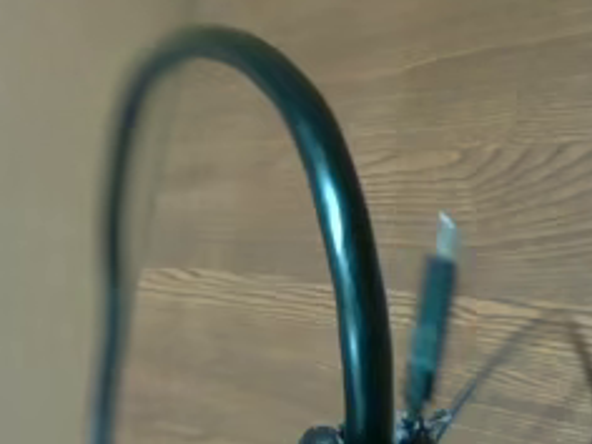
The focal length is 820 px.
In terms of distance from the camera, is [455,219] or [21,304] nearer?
[455,219]

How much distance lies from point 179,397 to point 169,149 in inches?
12.19

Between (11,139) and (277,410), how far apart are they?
1.386 feet

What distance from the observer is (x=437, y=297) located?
0.664m

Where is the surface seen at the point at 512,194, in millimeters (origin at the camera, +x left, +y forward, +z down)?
(-171, 628, -22)

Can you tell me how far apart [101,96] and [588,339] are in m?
0.661

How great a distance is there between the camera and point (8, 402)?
936 millimetres

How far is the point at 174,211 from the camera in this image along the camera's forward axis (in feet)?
3.260

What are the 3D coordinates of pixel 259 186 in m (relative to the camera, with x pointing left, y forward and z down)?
(0.036, 0.880, -0.038)

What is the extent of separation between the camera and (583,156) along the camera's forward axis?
23.05 inches

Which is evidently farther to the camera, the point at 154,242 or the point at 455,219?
the point at 154,242

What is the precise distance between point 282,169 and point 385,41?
17.4cm

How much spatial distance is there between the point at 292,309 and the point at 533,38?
342mm

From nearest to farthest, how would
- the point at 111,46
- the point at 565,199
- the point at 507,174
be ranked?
the point at 565,199 < the point at 507,174 < the point at 111,46

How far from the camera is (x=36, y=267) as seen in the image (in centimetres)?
95.1

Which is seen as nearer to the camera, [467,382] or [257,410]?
[467,382]

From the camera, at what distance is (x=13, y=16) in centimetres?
92.3

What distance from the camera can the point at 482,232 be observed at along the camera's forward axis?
2.113 feet

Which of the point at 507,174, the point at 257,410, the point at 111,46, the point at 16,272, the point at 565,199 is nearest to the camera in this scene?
the point at 565,199

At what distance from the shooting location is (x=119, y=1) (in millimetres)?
1004

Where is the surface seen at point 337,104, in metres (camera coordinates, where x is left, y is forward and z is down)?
(-0.043, 0.810, -0.118)

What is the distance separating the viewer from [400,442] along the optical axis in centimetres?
8.7

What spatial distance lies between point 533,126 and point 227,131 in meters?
0.419
